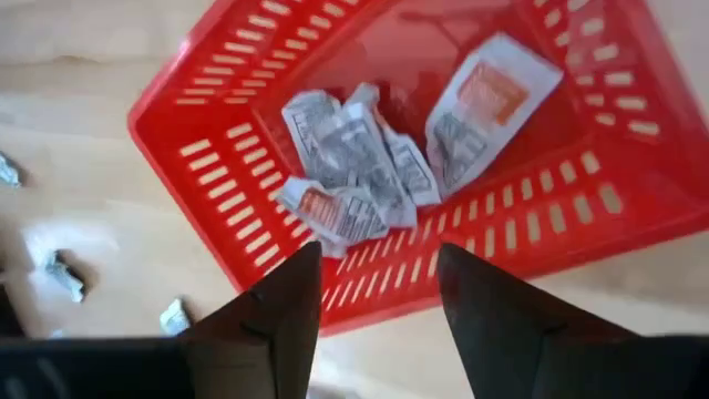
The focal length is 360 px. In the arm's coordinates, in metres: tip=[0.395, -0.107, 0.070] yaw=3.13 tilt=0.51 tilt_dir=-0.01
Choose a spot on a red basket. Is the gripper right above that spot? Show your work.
Red basket: pixel (592, 190)
Spot straight below the gripper: (445, 203)
Gap right in the image ≈ 0.051 m
Gap up in the image ≈ 0.020 m
Image right, in the arm's axes = (cos(yaw), sin(yaw)) = (cos(3.13), sin(3.13)) = (-1.000, 0.012)
Image up, in the arm's axes = (-sin(yaw), cos(yaw)) = (-0.012, -1.000)
Move = gap right × image right + gap up × image up = 0.051 × (-1.000, 0.012) + 0.020 × (-0.012, -1.000) = (-0.051, -0.019) m
New position = tip + move = (0.395, -0.107) + (-0.051, -0.019) = (0.344, -0.126) m
Distance to move = √((-0.051)² + (-0.019)²) = 0.054 m
Lined up (within 0.02 m)? 0.054 ≥ 0.02, so no
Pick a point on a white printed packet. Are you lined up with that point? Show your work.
White printed packet: pixel (505, 79)
Spot straight below the gripper: (445, 203)
Gap right in the image ≈ 0.017 m
Gap up in the image ≈ 0.051 m
Image right, in the arm's axes = (cos(yaw), sin(yaw)) = (cos(3.13), sin(3.13)) = (-1.000, 0.012)
Image up, in the arm's axes = (-sin(yaw), cos(yaw)) = (-0.012, -1.000)
Move = gap right × image right + gap up × image up = 0.017 × (-1.000, 0.012) + 0.051 × (-0.012, -1.000) = (-0.018, -0.051) m
New position = tip + move = (0.395, -0.107) + (-0.018, -0.051) = (0.377, -0.158) m
Distance to move = √((-0.018)² + (-0.051)²) = 0.054 m
Lined up (within 0.02 m)? 0.054 ≥ 0.02, so no
